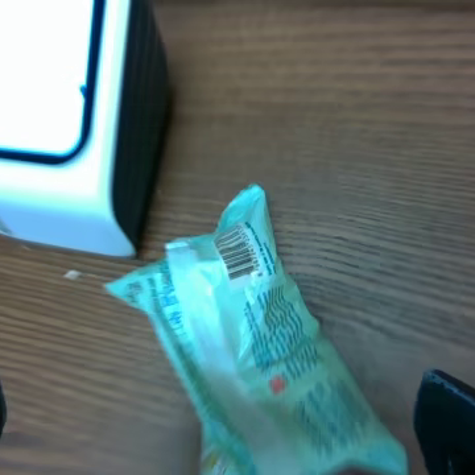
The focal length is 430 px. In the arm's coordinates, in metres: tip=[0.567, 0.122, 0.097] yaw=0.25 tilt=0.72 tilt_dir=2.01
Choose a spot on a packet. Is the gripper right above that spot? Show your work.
Packet: pixel (288, 420)
Where the gripper would land: (238, 378)
Gap right in the image ≈ 0.018 m
Gap up in the image ≈ -0.014 m
Image right, in the arm's axes = (cos(yaw), sin(yaw)) = (cos(0.25), sin(0.25)) = (0.969, 0.247)
Image up, in the arm's axes = (-sin(yaw), cos(yaw)) = (-0.247, 0.969)
Move = gap right × image right + gap up × image up = 0.018 × (0.969, 0.247) + (-0.014) × (-0.247, 0.969) = (0.021, -0.009) m
Goal = tip + move = (0.567, 0.122) + (0.021, -0.009) = (0.588, 0.113) m
Distance to move = √(0.021² + (-0.009)²) = 0.023 m
Lined up (within 0.02 m)? 0.023 ≥ 0.02, so no
